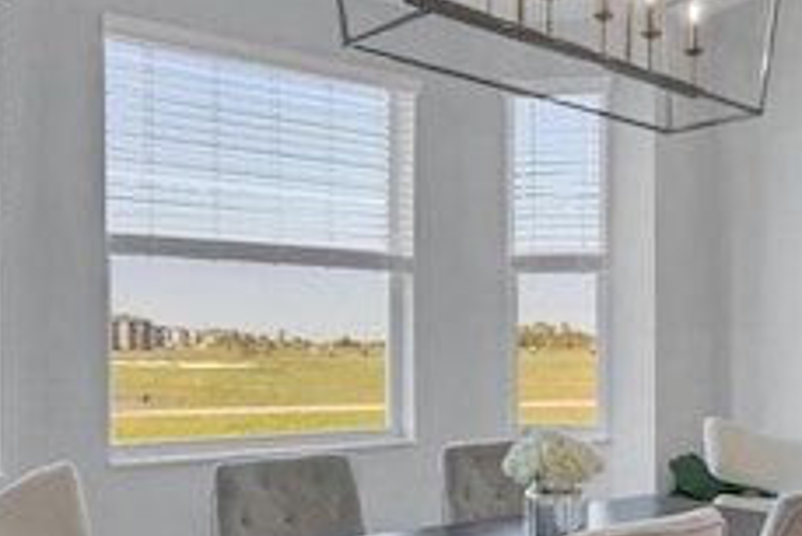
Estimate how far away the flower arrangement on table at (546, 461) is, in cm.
259.8
